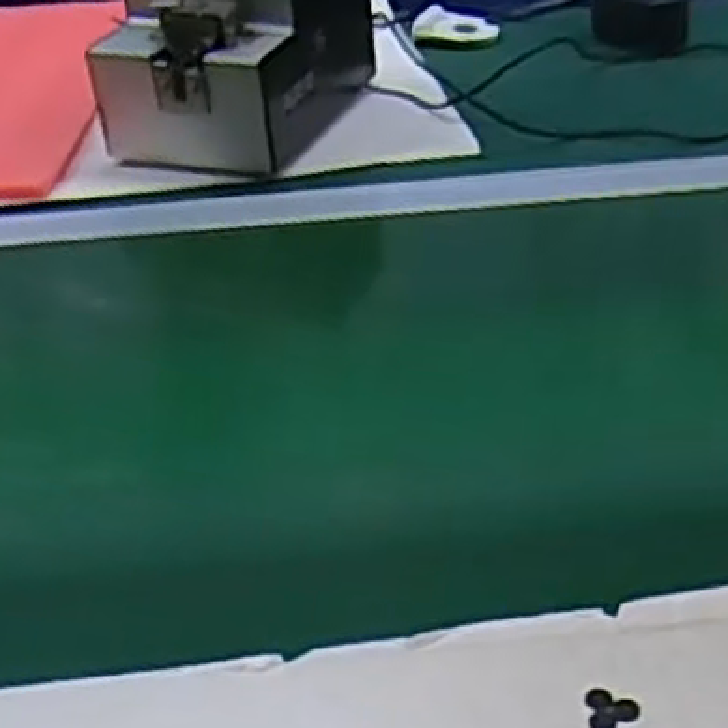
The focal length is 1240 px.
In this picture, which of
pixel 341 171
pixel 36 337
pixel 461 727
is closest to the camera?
pixel 461 727

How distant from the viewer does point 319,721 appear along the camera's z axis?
421 mm

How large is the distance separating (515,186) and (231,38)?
0.205m

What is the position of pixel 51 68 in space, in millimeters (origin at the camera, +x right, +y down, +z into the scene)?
(-259, -246, 1061)

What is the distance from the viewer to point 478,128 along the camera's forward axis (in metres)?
0.863

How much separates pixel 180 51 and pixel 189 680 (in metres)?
0.474

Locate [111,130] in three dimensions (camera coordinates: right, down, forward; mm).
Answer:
(-168, -156, 845)

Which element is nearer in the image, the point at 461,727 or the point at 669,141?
the point at 461,727

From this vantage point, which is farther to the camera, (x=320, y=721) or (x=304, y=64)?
(x=304, y=64)

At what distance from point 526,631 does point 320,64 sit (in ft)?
1.714

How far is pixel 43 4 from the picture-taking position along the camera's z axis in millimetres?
1144

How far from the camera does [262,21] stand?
815mm

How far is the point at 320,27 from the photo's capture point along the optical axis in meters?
0.848

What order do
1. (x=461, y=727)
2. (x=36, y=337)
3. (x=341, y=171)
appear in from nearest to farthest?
(x=461, y=727) < (x=341, y=171) < (x=36, y=337)

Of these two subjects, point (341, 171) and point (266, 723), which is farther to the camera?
point (341, 171)

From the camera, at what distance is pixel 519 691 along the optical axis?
42.5cm

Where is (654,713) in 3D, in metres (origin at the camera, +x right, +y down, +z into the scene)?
(0.099, 0.120, 0.415)

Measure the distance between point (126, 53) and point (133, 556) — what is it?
54.2cm

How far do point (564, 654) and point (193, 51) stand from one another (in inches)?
19.60

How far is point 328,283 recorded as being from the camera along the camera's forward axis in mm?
1218

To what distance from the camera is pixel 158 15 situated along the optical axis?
817mm

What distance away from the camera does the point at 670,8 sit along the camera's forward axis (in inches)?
37.80

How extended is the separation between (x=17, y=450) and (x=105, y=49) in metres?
0.644
